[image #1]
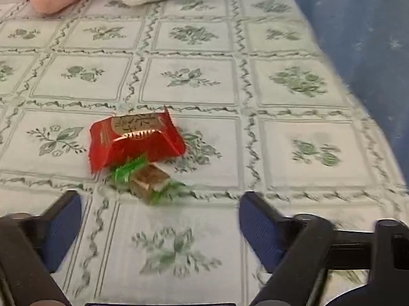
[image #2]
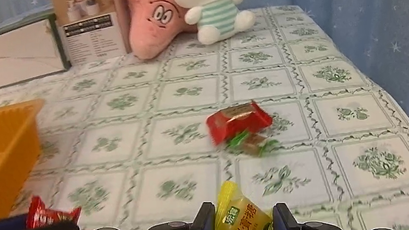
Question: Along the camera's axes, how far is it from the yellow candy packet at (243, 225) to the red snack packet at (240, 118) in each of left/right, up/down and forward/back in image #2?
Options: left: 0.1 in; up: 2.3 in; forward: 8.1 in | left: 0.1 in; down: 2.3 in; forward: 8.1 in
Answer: left: 0.1 in; up: 2.3 in; forward: 8.1 in

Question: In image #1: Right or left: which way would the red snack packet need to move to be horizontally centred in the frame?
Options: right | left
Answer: right

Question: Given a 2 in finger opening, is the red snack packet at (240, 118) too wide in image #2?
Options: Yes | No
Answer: No

